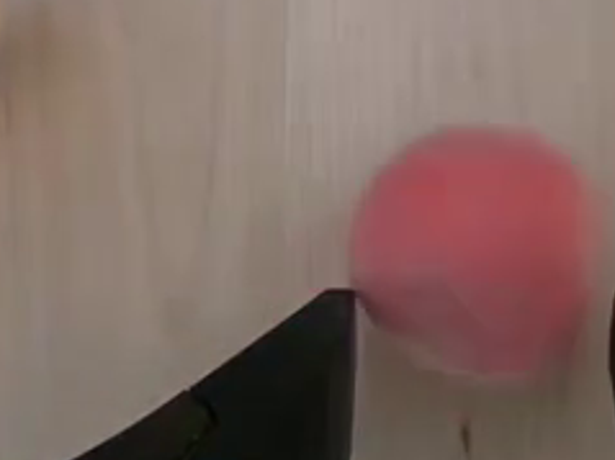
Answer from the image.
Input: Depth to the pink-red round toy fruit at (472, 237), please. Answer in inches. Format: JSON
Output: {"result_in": 4}
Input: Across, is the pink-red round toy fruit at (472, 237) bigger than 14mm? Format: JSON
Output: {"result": true}
